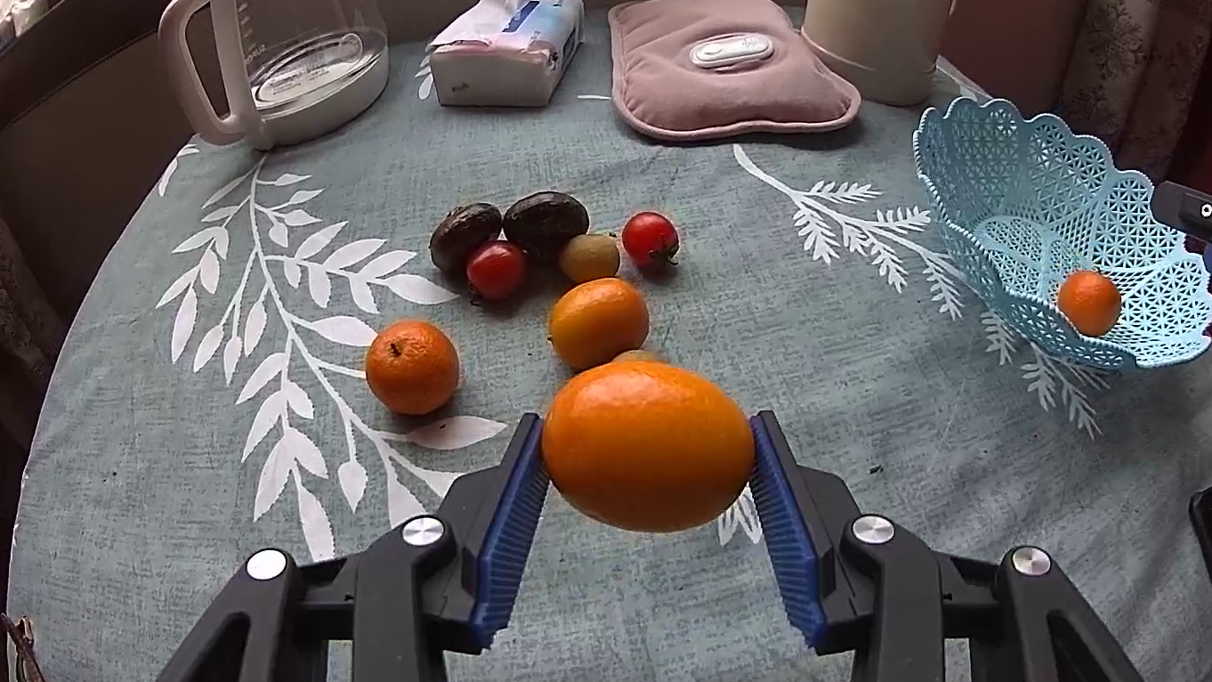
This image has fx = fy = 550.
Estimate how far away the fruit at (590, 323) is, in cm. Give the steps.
Physical span ≈ 4.0 cm
Edges: (552, 342), (641, 299)
Span in pixels = √((641 - 552)² + (342 - 299)²) = 99 px
Depth = focal length · physical span / span in pixels = 550 · 4.0 / 99 = 22.2 cm
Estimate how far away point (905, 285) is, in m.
0.262
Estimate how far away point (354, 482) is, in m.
0.188
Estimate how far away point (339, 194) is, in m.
0.306
